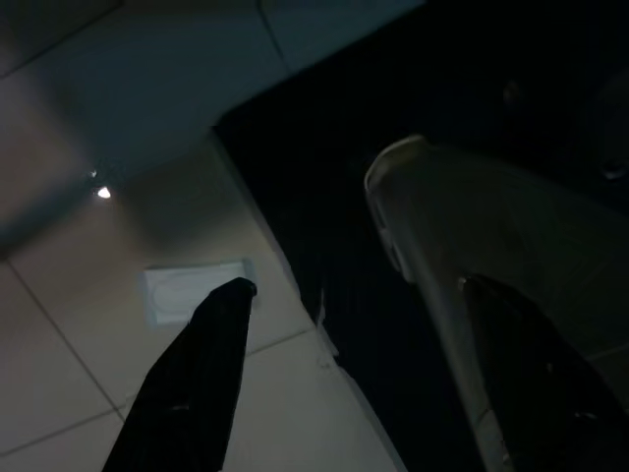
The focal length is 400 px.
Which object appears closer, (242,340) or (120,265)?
(242,340)

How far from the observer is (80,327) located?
2.230 feet

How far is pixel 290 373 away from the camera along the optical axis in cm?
70.8

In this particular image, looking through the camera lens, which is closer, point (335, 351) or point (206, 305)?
point (206, 305)

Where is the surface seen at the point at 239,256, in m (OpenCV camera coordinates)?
(-0.129, 0.034, 0.648)

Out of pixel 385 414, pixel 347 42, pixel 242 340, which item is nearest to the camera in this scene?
pixel 242 340

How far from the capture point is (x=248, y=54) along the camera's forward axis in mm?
572

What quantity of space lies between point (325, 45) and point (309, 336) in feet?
1.52

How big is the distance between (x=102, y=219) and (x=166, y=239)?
10.5cm

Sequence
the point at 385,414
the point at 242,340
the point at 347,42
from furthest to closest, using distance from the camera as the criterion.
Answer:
the point at 385,414 → the point at 347,42 → the point at 242,340

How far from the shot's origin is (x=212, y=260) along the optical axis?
2.132 ft

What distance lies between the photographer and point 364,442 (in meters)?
0.74

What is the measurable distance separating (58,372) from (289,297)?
43.4 cm

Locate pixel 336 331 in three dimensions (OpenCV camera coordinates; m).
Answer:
(0.030, 0.166, 0.683)

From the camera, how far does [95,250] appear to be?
0.64 metres

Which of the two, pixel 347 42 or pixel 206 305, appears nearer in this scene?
pixel 206 305

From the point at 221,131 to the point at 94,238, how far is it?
0.27m

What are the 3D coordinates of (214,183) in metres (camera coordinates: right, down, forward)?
(-0.161, -0.080, 0.616)

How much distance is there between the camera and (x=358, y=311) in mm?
670

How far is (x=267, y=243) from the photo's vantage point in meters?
0.64

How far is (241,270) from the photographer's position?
0.65 metres

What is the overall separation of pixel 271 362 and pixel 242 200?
0.29 m

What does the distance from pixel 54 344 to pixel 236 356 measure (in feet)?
2.50
